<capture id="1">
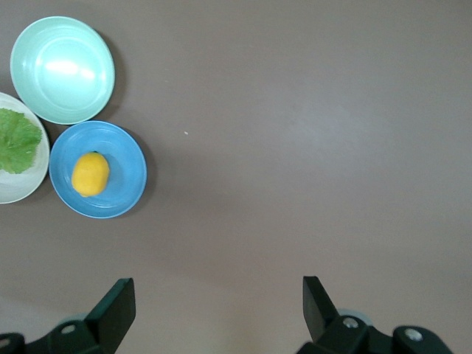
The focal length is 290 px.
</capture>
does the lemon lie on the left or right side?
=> left
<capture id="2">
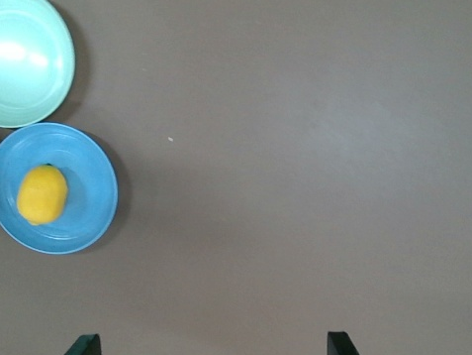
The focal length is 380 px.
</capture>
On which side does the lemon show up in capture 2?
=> left
